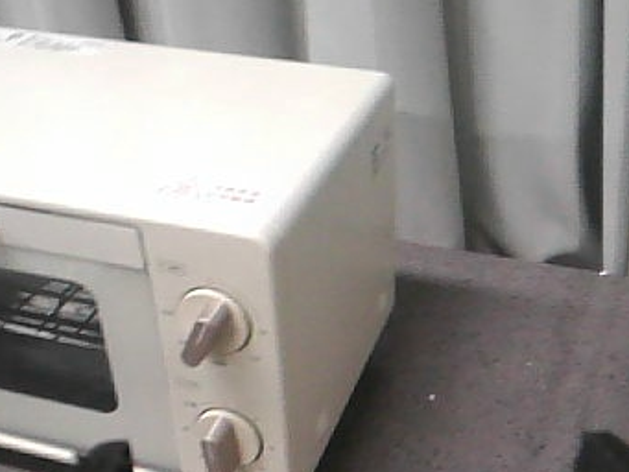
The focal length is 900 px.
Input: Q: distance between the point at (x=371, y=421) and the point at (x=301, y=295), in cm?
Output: 13.3 centimeters
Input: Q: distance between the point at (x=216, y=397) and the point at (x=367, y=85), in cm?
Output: 17.6 centimeters
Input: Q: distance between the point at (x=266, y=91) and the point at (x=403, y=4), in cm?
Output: 18.4 centimeters
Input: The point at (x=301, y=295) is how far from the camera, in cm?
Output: 40.2 centimeters
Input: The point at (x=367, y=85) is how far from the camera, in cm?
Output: 46.7 centimeters
